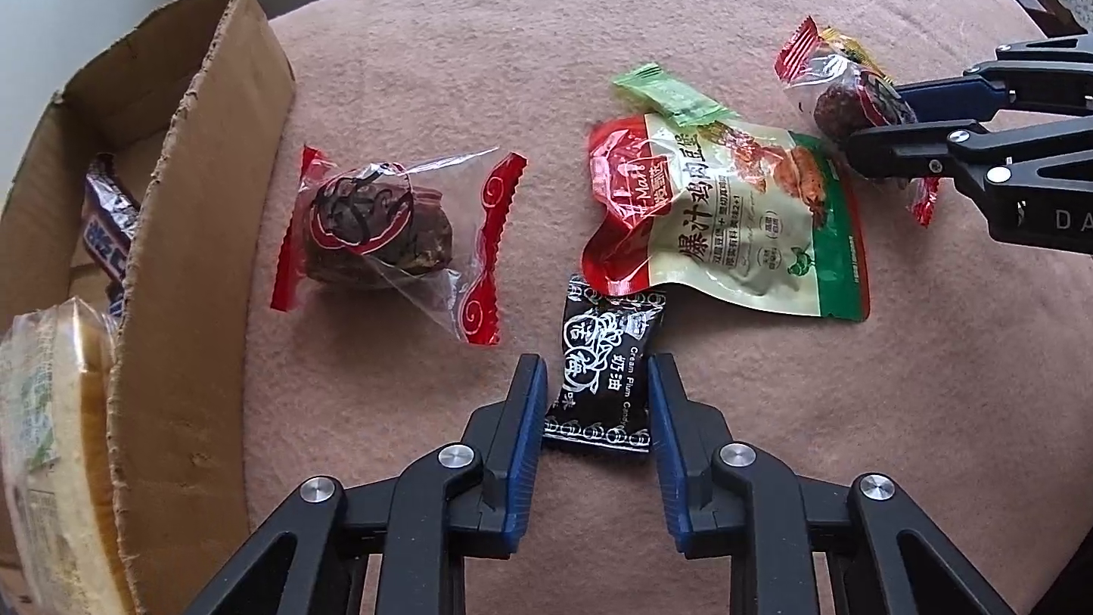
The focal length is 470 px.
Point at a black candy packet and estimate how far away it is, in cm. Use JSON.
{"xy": [598, 408], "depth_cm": 11.4}
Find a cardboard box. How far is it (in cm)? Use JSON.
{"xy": [203, 169], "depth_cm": 9.9}
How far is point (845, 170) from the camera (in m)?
0.160
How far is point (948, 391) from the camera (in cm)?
12.1
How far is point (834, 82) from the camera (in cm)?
14.7
